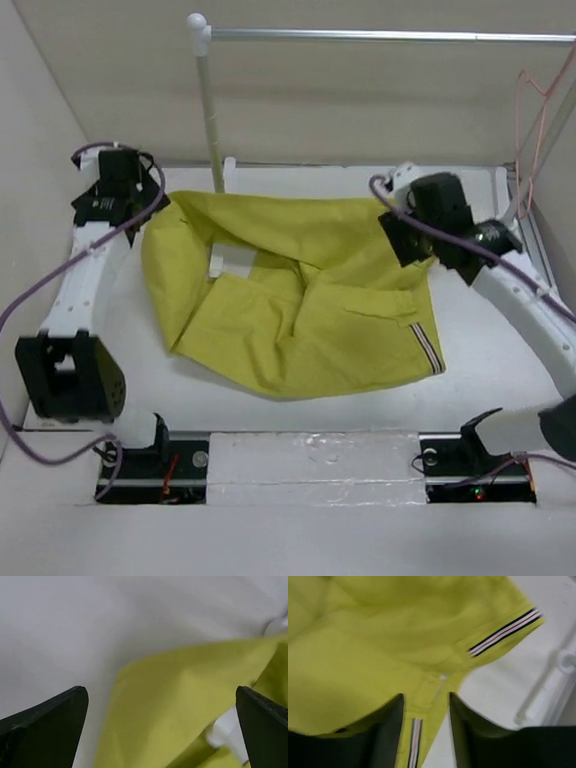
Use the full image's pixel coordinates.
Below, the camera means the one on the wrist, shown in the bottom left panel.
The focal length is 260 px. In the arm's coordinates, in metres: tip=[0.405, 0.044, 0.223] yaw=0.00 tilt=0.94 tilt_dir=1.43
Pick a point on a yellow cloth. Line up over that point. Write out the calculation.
Yellow cloth: at (175, 718)
Going straight down, the gripper lands at: (144, 683)
Gap right in the picture ≈ 0.027 m
Gap up in the picture ≈ -0.032 m
Picture right, in the arm's axes = (cos(yaw), sin(yaw)) = (cos(0.00), sin(0.00)) = (1.000, 0.000)
Picture up, in the arm's axes = (-sin(yaw), cos(yaw)) = (0.000, 1.000)
Move = gap right × picture right + gap up × picture up = 0.027 × (1.000, 0.000) + (-0.032) × (0.000, 1.000) = (0.027, -0.032) m
Goal = tip + move = (0.405, 0.044) + (0.027, -0.032) = (0.432, 0.012) m
Length of the move = √(0.027² + (-0.032)²) = 0.042 m
Lined up before the move (within 0.02 m)? 0.042 ≥ 0.02, so no
